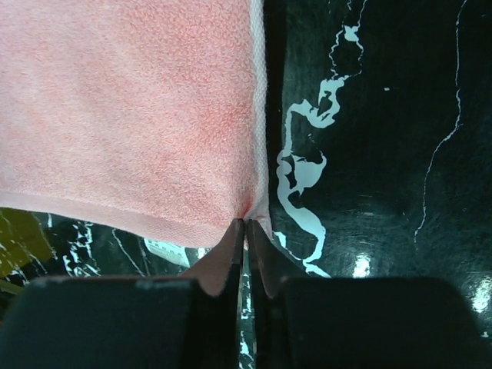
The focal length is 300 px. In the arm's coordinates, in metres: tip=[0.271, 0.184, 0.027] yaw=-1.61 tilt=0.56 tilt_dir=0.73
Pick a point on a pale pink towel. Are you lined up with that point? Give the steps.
Pale pink towel: at (132, 99)
Going straight down, the gripper lands at: (246, 225)
Gap right in the picture ≈ -0.066 m
Gap up in the picture ≈ 0.055 m
Picture right, in the arm's axes = (cos(yaw), sin(yaw)) = (cos(-1.61), sin(-1.61)) = (-0.039, -0.999)
Picture up, in the arm's axes = (-sin(yaw), cos(yaw)) = (0.999, -0.039)
Move = gap right × picture right + gap up × picture up = -0.066 × (-0.039, -0.999) + 0.055 × (0.999, -0.039) = (0.058, 0.064) m
Goal = tip + move = (0.271, 0.184) + (0.058, 0.064) = (0.329, 0.248) m
Length of the move = √(0.058² + 0.064²) = 0.086 m
Lined up (within 0.02 m)? 0.086 ≥ 0.02, so no
